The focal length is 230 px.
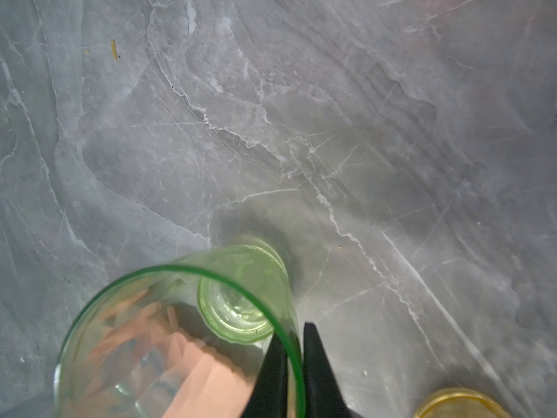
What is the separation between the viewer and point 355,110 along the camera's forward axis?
155mm

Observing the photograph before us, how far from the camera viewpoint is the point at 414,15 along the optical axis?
0.14 metres

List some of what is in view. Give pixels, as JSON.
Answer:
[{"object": "green glass", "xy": [233, 307]}]

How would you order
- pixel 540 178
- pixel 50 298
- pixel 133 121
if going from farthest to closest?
pixel 50 298, pixel 133 121, pixel 540 178

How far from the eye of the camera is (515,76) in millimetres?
129

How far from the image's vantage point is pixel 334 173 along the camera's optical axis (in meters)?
0.16

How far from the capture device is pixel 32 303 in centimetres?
23.5

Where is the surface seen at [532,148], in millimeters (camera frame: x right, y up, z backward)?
(150, 33, -128)

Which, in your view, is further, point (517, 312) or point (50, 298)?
point (50, 298)

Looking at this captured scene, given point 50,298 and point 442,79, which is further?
point 50,298

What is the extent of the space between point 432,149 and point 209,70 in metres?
0.17

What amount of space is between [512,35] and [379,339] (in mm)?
196

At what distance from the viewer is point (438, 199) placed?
142 millimetres

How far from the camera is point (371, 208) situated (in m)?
0.15

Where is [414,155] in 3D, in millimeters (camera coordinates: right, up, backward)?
(88, 32, -145)

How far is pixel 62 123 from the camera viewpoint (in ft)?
0.74

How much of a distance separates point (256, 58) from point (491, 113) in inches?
6.30

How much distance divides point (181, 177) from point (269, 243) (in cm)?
8.7
